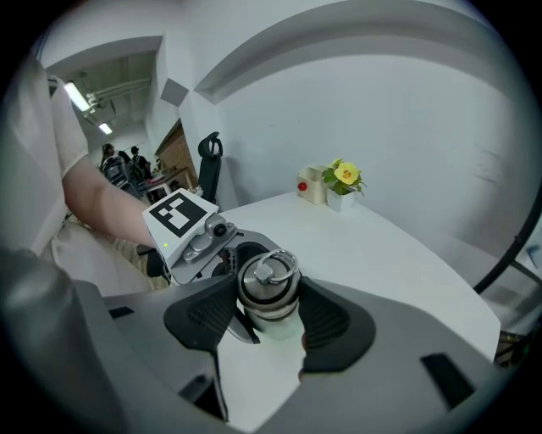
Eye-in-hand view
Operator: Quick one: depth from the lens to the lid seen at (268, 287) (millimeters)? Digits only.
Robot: 88
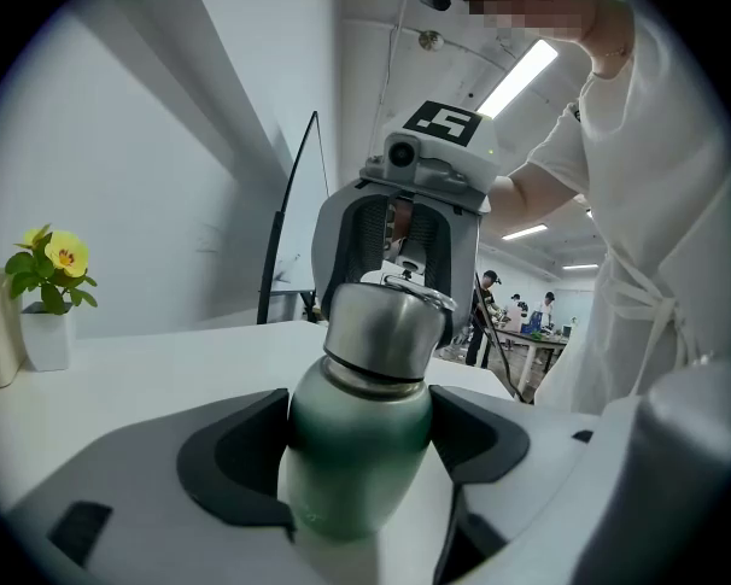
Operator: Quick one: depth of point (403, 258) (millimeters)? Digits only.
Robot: 167
